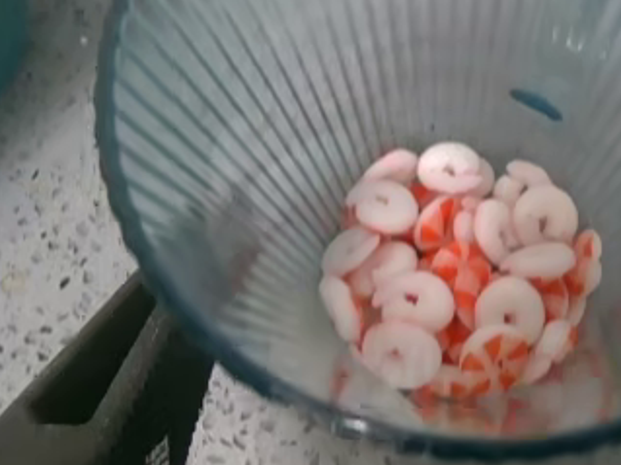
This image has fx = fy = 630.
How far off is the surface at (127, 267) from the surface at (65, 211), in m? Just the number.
0.026

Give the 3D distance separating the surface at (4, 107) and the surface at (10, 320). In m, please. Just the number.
0.066

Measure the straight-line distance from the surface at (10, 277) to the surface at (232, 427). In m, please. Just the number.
0.077

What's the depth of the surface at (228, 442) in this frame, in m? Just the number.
0.167

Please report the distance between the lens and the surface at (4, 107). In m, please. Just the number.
0.209

